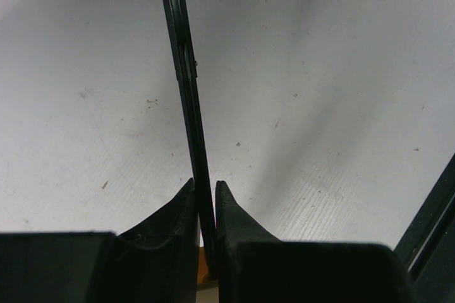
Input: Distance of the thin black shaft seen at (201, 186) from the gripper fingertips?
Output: 2.3 centimeters
